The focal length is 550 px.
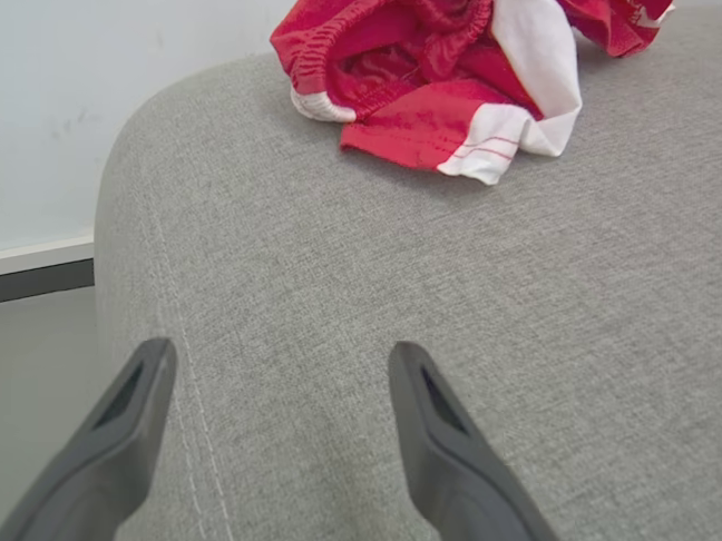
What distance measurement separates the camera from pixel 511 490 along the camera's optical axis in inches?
2.96

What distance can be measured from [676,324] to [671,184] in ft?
0.215

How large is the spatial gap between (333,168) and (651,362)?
0.129 m

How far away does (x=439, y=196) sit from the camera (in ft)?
0.652

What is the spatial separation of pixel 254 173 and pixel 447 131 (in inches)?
3.08

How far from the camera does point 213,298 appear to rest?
0.183 m

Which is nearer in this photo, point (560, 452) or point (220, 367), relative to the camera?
point (560, 452)

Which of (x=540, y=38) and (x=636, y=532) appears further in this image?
(x=540, y=38)

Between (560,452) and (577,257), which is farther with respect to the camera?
(577,257)

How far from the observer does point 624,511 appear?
0.382 ft

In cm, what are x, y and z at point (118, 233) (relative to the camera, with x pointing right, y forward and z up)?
(-11.7, 25.1, 1.8)

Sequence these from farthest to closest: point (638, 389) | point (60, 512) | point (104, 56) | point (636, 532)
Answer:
point (104, 56) → point (638, 389) → point (636, 532) → point (60, 512)

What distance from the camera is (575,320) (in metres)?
0.155

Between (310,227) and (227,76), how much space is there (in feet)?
0.512

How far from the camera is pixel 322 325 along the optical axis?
0.532ft

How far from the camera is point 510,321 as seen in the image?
155mm

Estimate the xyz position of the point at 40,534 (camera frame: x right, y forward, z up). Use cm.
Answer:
(-3.9, 5.9, -3.2)

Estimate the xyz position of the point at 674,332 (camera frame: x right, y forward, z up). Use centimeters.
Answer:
(8.1, 15.1, -1.7)

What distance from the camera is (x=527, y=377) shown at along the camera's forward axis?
0.142 m

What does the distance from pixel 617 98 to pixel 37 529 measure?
257 millimetres

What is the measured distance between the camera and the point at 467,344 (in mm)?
151

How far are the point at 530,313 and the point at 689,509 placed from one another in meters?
0.060

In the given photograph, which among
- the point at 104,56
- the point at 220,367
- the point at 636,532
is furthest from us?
the point at 104,56
